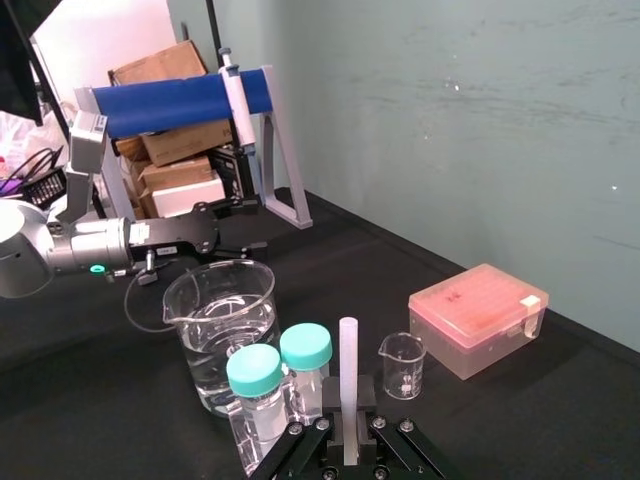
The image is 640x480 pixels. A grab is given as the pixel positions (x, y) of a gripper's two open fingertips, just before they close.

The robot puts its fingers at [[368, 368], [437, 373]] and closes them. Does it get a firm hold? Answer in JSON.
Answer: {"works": true}

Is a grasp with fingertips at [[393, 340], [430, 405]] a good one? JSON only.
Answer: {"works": true}

